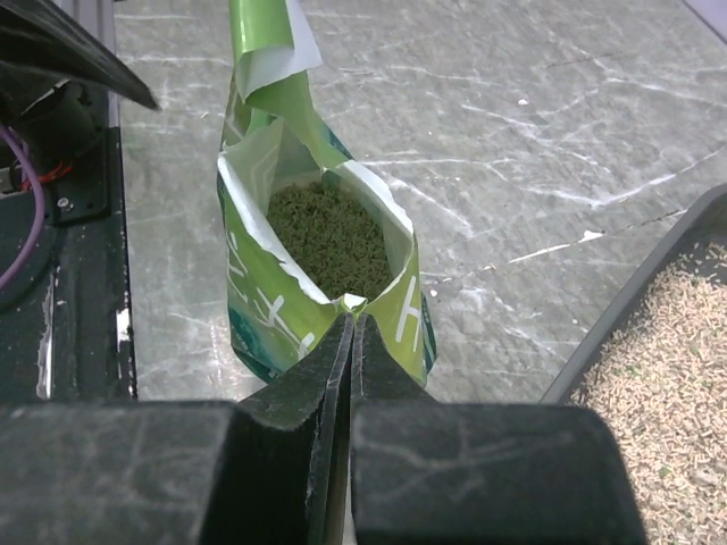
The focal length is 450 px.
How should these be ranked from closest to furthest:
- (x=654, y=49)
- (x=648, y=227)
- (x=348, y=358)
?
(x=348, y=358) → (x=648, y=227) → (x=654, y=49)

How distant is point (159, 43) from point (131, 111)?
115 millimetres

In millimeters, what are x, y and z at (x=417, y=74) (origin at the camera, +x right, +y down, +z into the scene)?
(53, -228, 516)

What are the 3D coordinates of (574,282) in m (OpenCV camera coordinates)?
(0.180, 0.010, 0.395)

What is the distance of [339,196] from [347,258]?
0.027m

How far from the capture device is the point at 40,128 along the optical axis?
40.5cm

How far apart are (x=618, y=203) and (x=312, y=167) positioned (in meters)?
0.361

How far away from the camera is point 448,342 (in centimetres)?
37.1

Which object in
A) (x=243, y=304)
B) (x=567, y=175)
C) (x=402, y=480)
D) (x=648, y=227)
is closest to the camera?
(x=402, y=480)

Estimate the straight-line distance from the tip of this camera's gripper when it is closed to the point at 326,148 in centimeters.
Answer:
8.3

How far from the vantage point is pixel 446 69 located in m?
0.519

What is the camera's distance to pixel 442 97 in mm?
500

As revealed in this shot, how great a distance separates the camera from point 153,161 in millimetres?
459

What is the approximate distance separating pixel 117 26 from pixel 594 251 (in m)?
0.619

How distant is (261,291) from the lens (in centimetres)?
17.6

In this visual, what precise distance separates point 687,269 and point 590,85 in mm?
242

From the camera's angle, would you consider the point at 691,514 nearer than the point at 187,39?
Yes

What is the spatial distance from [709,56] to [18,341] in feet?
2.573

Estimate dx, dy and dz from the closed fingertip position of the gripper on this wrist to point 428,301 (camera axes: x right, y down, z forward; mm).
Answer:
(54, 8, 238)

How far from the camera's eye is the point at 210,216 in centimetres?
42.8

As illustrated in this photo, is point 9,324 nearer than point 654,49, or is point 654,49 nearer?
point 9,324

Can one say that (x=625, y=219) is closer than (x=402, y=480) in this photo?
No

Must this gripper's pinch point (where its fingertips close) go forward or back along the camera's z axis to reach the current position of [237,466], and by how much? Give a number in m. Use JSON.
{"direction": "back", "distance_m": 0.114}

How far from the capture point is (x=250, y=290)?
187 millimetres

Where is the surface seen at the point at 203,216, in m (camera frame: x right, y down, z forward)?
(-0.162, -0.052, 0.428)

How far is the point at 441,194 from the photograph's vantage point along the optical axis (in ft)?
1.439

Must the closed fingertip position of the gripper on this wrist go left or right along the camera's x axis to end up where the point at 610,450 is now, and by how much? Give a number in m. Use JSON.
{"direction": "right", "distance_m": 0.023}
